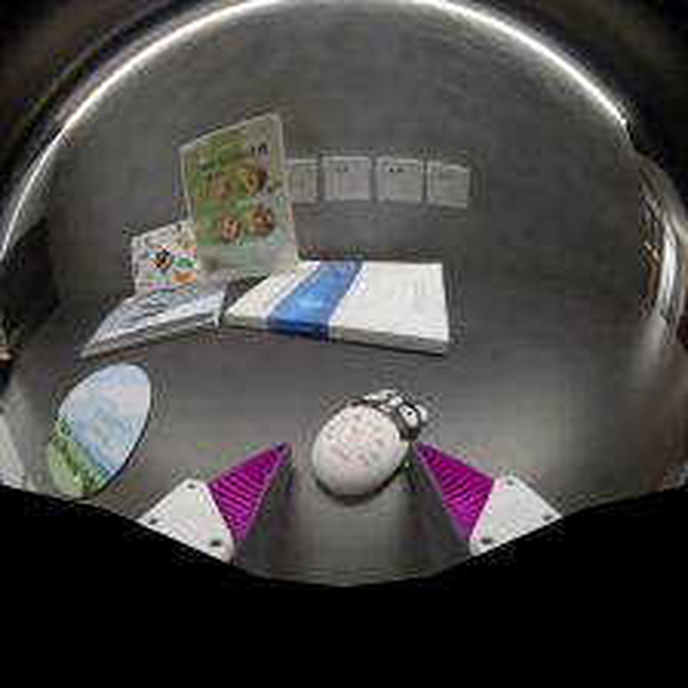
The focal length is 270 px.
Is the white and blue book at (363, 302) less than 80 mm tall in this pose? yep
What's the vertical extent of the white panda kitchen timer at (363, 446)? 52 mm
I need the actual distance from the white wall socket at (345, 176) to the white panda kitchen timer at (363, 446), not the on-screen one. 485 mm
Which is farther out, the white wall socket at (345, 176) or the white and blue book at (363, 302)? the white wall socket
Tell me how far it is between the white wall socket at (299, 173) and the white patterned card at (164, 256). 355 mm
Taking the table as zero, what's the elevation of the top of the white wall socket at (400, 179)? 236 mm
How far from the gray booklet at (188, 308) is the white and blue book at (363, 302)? 291 mm
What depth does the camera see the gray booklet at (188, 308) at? 396 mm
